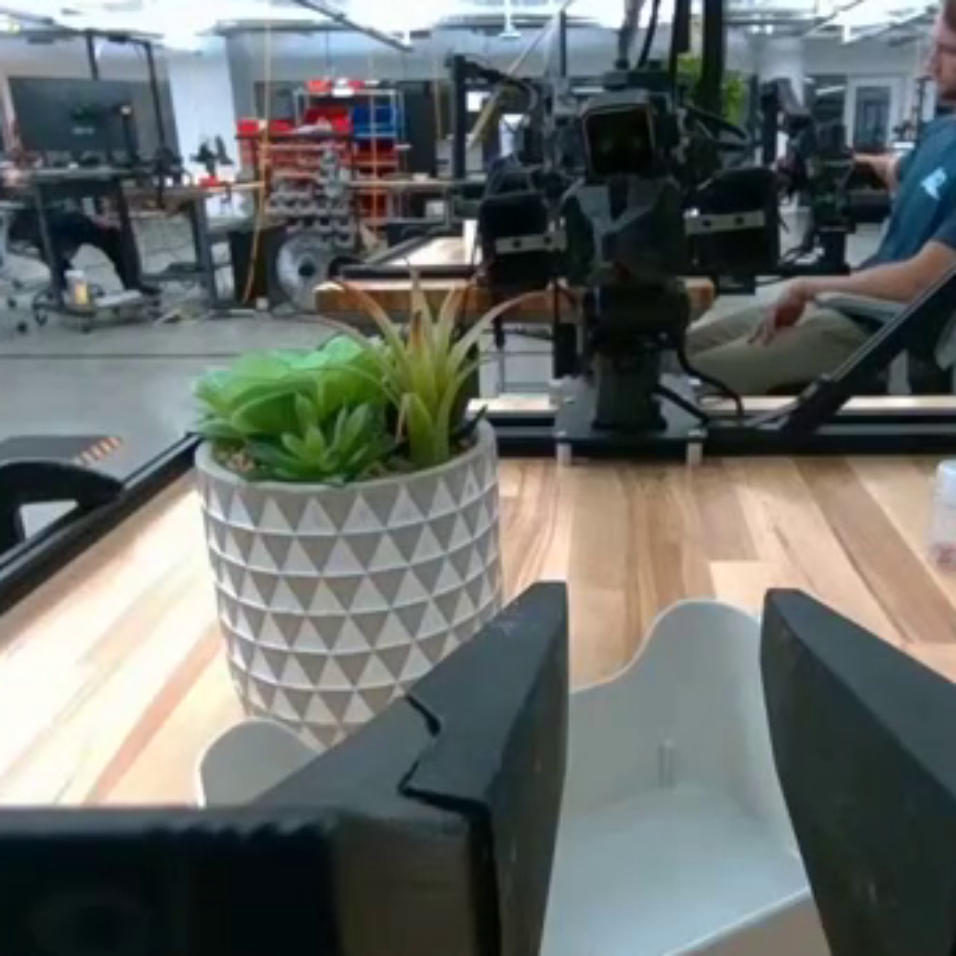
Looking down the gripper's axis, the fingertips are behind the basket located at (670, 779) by 7.8 inches.
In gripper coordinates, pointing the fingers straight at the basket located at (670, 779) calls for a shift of 0.7 inches to the right and 7.0 inches down.
